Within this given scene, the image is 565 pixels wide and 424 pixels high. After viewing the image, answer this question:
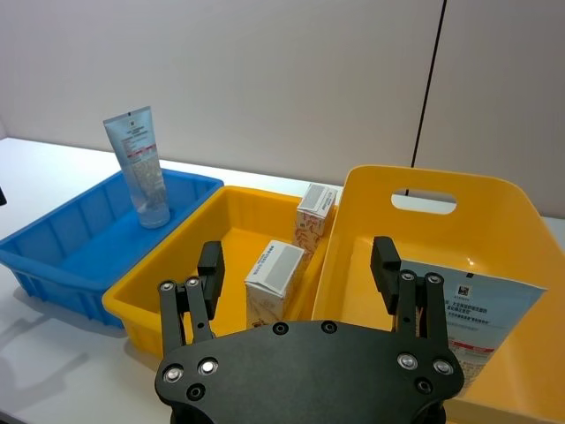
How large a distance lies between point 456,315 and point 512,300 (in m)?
0.03

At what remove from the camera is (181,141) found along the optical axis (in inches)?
28.34

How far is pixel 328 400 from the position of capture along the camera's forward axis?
0.10 meters

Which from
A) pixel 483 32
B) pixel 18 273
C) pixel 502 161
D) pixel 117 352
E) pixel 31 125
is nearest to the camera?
pixel 117 352

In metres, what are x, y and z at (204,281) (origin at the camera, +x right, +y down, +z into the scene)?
(-0.036, 0.032, 0.158)

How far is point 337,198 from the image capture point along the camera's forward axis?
0.61 m

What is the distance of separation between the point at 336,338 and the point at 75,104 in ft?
2.75

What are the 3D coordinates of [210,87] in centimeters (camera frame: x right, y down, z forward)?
(-13.2, -22.8, 63.2)

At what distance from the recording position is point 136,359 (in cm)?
35.0

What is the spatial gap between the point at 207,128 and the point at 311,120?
210 millimetres

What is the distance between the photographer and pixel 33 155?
2.548 feet

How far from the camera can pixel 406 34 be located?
0.49 meters

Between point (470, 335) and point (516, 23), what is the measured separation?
0.44m

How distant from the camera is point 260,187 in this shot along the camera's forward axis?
2.116ft

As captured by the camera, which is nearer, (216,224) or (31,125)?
(216,224)

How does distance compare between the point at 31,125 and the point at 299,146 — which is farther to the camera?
the point at 31,125

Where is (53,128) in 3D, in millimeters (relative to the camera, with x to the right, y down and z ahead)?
(-545, -198, 816)

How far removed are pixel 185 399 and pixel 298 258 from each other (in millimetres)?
222

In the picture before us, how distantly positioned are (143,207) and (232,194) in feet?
0.44

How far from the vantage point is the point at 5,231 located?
533 mm

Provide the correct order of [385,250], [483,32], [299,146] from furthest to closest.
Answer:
[299,146] > [483,32] > [385,250]

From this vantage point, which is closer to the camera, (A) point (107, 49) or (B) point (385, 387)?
(B) point (385, 387)

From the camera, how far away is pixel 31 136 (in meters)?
0.85
